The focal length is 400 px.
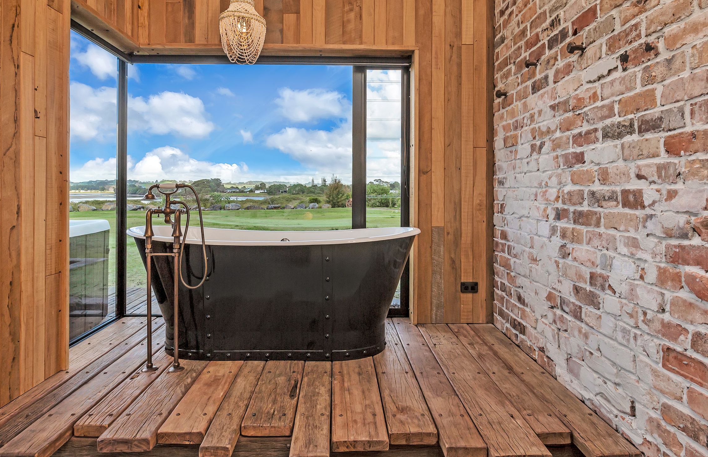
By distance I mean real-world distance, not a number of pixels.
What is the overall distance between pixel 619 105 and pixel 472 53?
1.40m

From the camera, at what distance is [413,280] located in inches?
110

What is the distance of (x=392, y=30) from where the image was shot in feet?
8.82

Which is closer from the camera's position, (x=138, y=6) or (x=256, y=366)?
(x=256, y=366)

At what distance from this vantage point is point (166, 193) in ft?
6.51

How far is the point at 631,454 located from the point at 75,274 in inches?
112

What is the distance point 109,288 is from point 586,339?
2.89 m

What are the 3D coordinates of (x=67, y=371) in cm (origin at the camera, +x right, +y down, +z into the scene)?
(-142, 70, 199)

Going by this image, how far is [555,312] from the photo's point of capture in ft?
6.67

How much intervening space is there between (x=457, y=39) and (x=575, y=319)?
193 centimetres

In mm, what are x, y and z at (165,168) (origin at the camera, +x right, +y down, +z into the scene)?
(-1484, -474, 3101)

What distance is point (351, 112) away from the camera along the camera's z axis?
2.98 meters

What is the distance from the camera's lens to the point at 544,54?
2099 mm

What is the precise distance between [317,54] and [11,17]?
1.72 m

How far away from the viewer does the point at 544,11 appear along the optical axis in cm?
208

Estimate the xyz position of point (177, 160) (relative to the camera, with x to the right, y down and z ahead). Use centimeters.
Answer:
(-141, -54, 313)

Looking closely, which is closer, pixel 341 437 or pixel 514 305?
pixel 341 437

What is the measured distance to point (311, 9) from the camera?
265cm

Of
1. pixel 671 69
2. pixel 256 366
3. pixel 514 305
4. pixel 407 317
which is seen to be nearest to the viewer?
pixel 671 69

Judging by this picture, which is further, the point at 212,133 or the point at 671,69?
the point at 212,133

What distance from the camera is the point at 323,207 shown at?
121 inches

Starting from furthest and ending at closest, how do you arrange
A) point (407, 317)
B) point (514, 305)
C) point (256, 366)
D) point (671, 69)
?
point (407, 317), point (514, 305), point (256, 366), point (671, 69)

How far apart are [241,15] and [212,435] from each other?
2155mm
